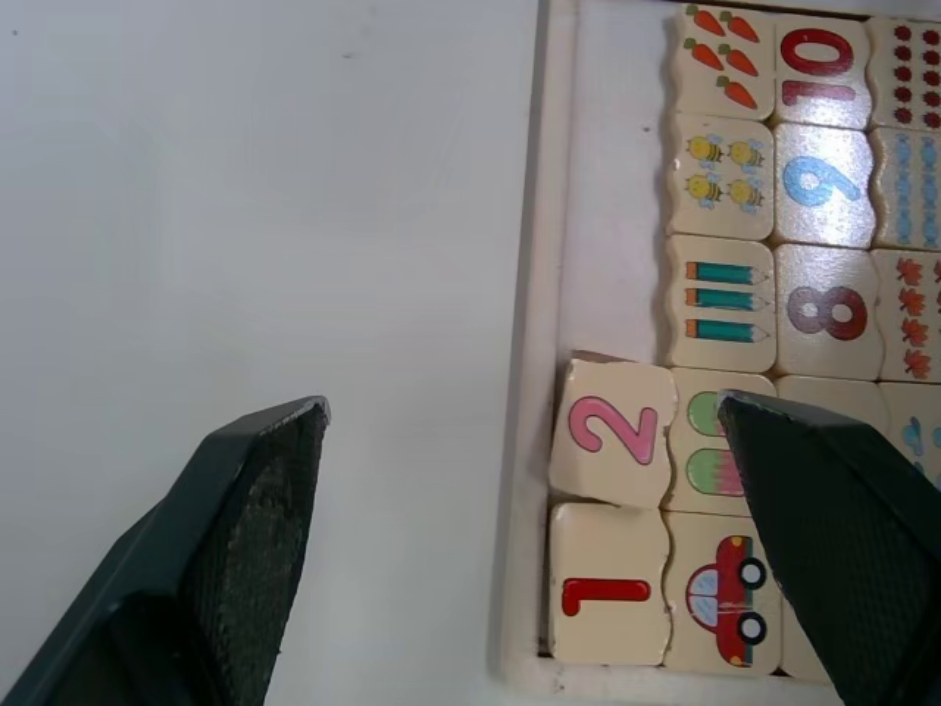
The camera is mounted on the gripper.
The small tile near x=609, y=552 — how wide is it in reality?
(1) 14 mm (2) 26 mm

2

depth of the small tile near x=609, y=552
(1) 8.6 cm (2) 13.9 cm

2

